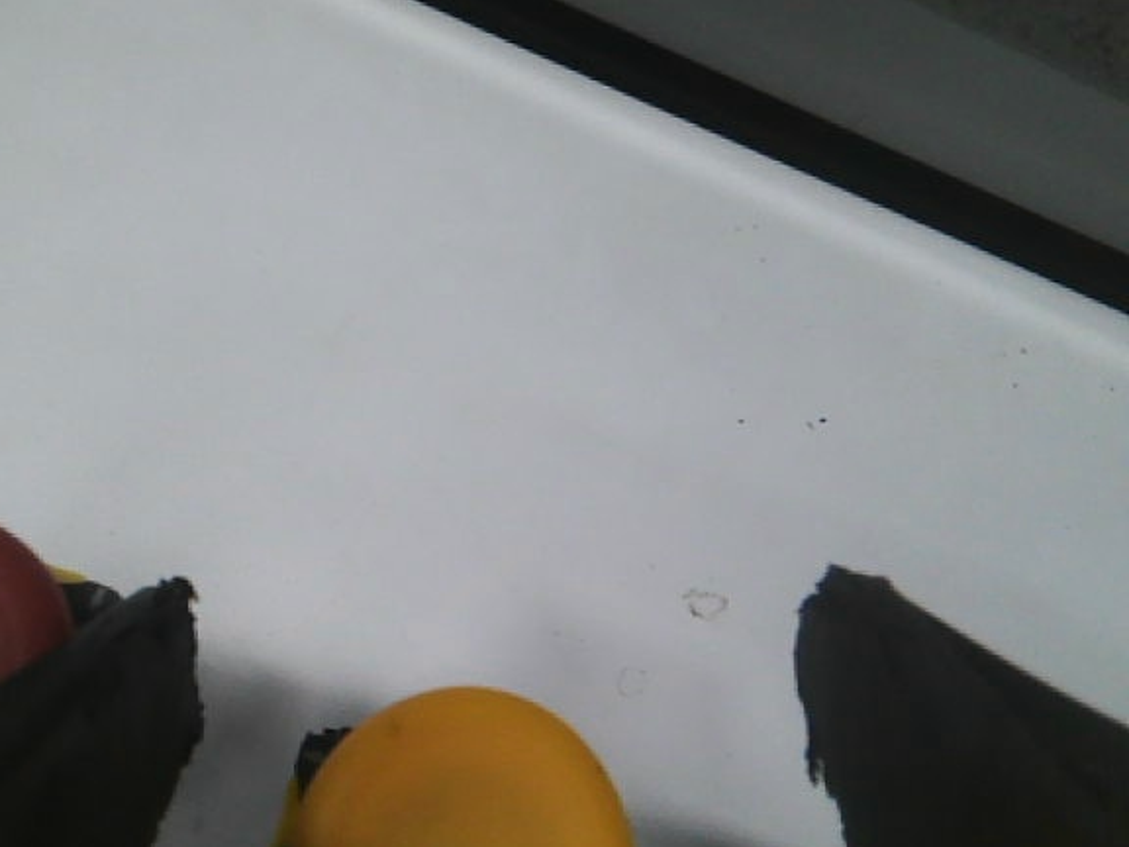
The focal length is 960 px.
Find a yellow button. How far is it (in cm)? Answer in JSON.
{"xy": [465, 818], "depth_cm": 10.6}
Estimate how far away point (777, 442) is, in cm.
21.8
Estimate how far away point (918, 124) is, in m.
0.235
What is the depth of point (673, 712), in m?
0.192
